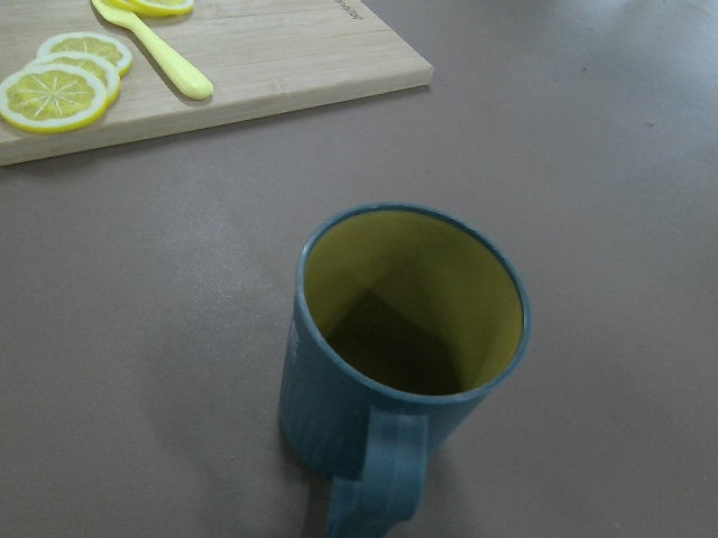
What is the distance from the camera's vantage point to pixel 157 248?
0.284 meters

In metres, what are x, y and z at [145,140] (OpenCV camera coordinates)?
(-0.138, -0.084, 0.335)

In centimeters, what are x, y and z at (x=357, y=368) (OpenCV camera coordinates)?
(-0.1, 4.7, 25.2)

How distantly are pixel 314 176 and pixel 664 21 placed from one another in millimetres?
610

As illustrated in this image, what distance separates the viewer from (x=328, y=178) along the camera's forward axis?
0.348 meters

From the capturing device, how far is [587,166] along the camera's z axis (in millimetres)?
425

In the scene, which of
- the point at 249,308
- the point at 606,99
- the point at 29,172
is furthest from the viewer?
the point at 606,99

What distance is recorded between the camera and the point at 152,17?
395 millimetres

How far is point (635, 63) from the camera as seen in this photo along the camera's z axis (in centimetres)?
57.9

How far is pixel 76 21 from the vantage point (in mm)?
373

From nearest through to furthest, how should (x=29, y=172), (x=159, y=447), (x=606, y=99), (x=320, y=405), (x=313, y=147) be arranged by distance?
(x=320, y=405)
(x=159, y=447)
(x=29, y=172)
(x=313, y=147)
(x=606, y=99)

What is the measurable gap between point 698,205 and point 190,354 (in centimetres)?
40.6

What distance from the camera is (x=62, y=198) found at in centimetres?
29.2

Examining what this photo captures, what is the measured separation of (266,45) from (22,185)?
20.8 centimetres

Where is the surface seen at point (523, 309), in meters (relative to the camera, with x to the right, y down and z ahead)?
(0.057, 0.013, 0.183)

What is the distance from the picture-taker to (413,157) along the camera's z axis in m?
0.383

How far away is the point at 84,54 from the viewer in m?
0.335

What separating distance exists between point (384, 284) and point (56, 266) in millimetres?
167

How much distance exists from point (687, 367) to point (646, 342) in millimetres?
26

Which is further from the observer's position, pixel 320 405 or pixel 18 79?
pixel 18 79

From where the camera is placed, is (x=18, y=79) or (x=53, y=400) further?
(x=18, y=79)

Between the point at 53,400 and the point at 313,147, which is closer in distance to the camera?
the point at 53,400
